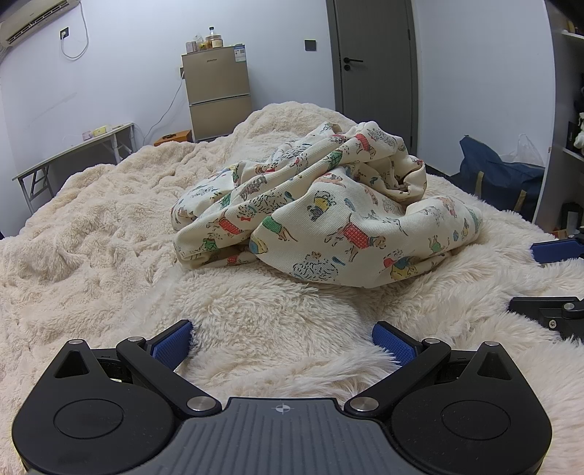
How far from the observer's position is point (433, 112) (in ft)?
5.468

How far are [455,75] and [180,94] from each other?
76.17 inches

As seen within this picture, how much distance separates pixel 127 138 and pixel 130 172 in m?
1.078

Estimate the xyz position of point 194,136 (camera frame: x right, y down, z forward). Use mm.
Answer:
(-539, -679, 1473)

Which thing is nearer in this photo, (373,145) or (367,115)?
(373,145)

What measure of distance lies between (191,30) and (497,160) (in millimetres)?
2020

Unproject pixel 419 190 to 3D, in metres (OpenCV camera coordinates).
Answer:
(0.105, -0.045, 0.187)

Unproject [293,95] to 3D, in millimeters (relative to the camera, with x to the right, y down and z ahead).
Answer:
(65, -1102, 1724)

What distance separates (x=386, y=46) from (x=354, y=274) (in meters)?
2.181

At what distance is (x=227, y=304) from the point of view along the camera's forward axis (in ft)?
0.463

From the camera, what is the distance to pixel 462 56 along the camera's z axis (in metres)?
1.137

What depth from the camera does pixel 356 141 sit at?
0.166 meters

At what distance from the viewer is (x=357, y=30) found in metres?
1.433

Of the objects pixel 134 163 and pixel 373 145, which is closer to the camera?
pixel 373 145

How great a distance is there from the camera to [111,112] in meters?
1.551

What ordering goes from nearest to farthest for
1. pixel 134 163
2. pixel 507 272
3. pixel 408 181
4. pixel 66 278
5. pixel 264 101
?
pixel 507 272, pixel 408 181, pixel 66 278, pixel 134 163, pixel 264 101

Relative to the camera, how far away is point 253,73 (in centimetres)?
159.8

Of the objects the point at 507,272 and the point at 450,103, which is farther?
the point at 450,103

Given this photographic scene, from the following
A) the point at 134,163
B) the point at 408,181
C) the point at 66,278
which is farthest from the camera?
the point at 134,163

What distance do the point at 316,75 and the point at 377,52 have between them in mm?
522

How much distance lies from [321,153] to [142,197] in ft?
1.923

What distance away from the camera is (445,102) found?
1.486m

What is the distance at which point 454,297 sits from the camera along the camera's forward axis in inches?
5.36
